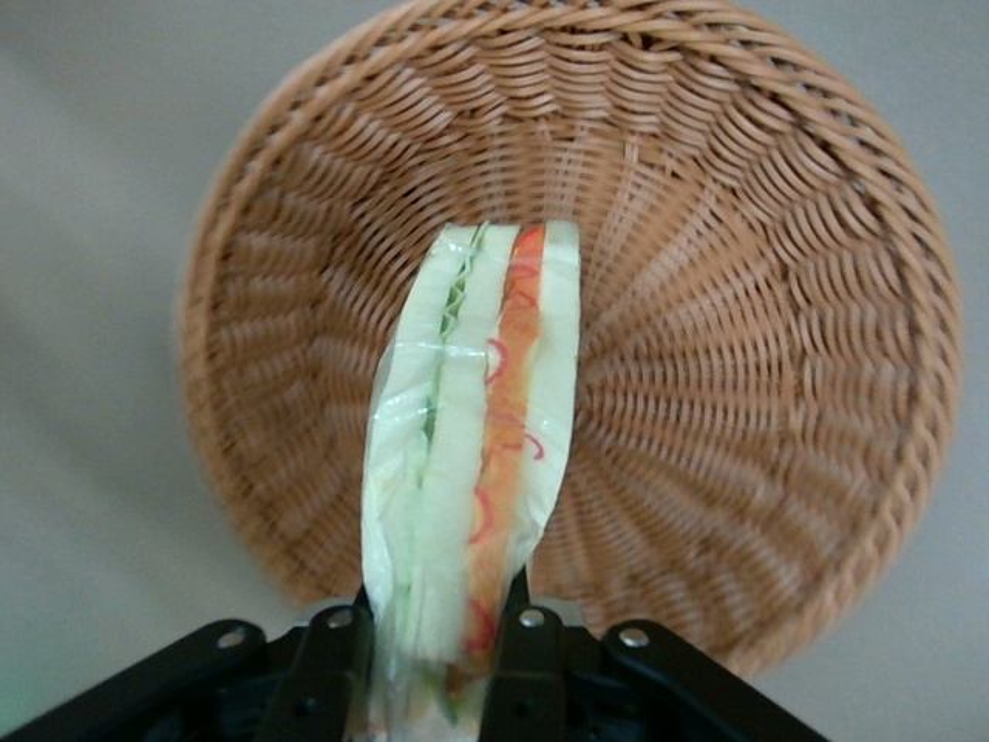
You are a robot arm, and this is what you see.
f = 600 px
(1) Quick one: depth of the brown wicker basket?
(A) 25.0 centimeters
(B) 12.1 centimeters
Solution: (A)
